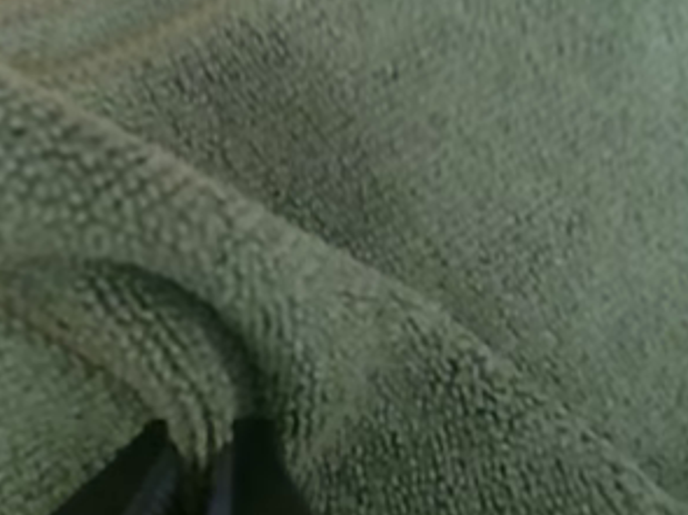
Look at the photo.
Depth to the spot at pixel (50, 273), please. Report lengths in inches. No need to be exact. 5 inches.
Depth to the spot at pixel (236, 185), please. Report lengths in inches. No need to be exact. 6 inches.
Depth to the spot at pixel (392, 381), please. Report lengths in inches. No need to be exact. 6 inches.
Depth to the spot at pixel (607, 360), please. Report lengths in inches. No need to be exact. 7 inches.
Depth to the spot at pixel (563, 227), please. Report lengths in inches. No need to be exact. 7 inches.
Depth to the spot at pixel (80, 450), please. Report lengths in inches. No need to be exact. 5 inches.
